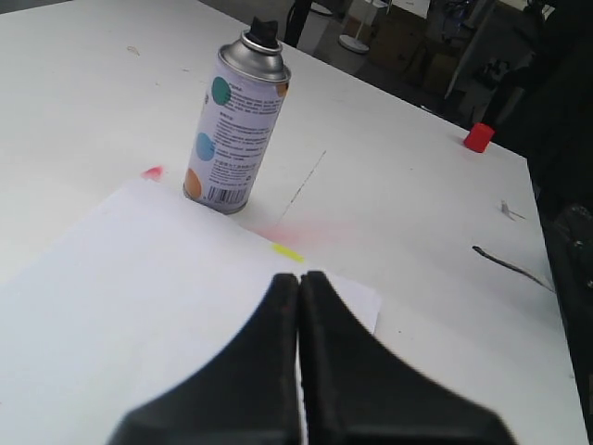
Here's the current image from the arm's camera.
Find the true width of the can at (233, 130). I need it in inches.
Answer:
Roughly 2.3in
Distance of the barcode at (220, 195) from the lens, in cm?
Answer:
Roughly 38.9cm
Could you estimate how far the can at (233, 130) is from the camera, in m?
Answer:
Roughly 0.353m
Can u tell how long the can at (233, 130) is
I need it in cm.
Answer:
Roughly 15.9cm
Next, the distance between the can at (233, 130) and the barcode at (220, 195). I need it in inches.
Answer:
Roughly 2.5in
